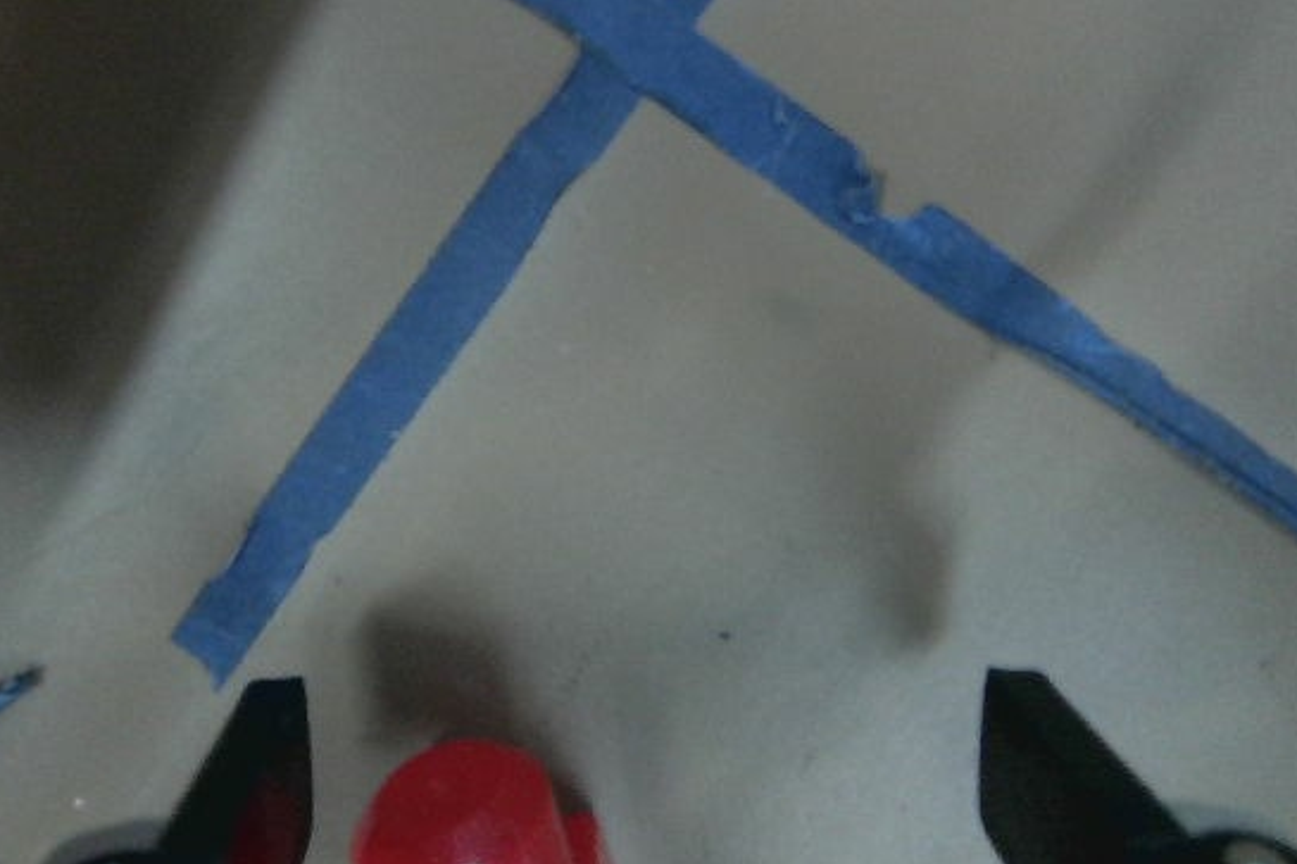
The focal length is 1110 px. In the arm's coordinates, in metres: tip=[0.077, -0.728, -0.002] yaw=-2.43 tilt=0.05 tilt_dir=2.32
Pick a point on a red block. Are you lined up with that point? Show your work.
Red block: pixel (484, 810)
Where the gripper would land: (638, 700)
Error right in the picture ≈ -0.021 m
Error up in the picture ≈ -0.001 m
Picture right, in the arm's axes = (cos(yaw), sin(yaw)) = (cos(-2.43), sin(-2.43)) = (-0.757, -0.653)
Picture up, in the arm's axes = (-sin(yaw), cos(yaw)) = (0.653, -0.757)
Move = error right * picture right + error up * picture up = -0.021 * (-0.757, -0.653) + (-0.001) * (0.653, -0.757) = (0.015, 0.014) m
Target = tip + move = (0.077, -0.728) + (0.015, 0.014) = (0.092, -0.714) m
Length of the move = sqrt(0.015^2 + 0.014^2) = 0.021 m
Lined up (within 0.02 m)? 0.021 >= 0.02, so no
